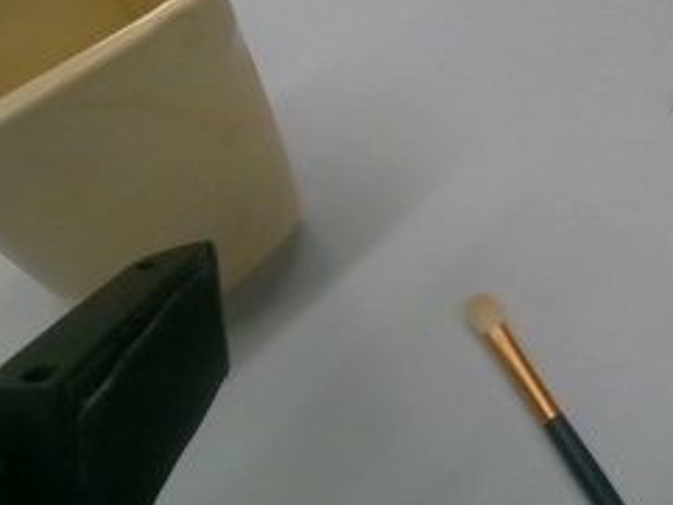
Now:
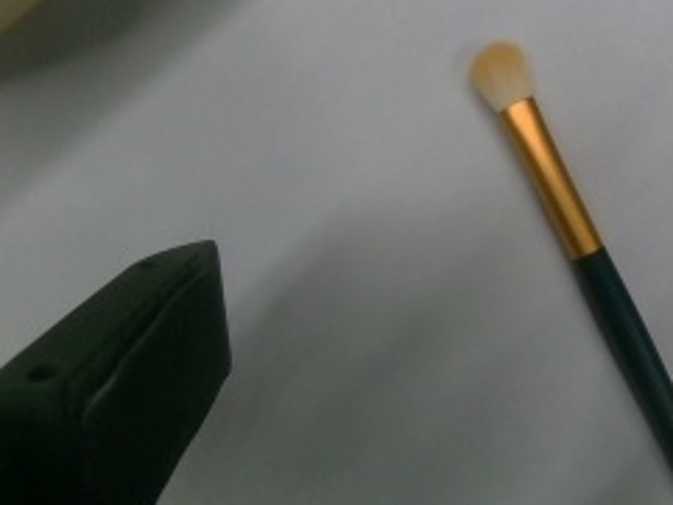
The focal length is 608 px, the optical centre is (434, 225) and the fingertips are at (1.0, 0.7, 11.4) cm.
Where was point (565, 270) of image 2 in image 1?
[535, 431]
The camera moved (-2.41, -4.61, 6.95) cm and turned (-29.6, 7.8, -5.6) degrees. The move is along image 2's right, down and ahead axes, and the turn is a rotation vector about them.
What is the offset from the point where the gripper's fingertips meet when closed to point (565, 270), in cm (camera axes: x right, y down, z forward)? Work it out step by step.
In image 1: (535, 431)
Lens distortion: small
With the camera's turn undone = (535, 431) rotated by (29.6, -7.8, 5.6) degrees = (443, 112)
Shift in y = 112 - 270 = -158 px
Pixels from centre = 112 - 225 = -113 px
Depth = (focal length * move down - pixels from centre * move ahead) / shift = (608 * (-4.61) - (-113) * 6.95) / (-158) = (-2802.88 - (-785.35)) / (-158) = -2017.53 / (-158) = 12.8 cm
Right of the camera = (x - centre x) * depth / focal length = (565 - 434) * 12.8 / 608 = 2.8 cm
Down from the camera = (y - centre y) * depth / focal length = (270 - 225) * 12.8 / 608 = 0.9 cm
Offset = (right, down, depth) - fingertips = (2.8, 0.9, 12.8) - (1.0, 0.7, 11.4) = (1.8, 0.2, 1.4) cm
Would the fingertips close on that exact spot? maybe
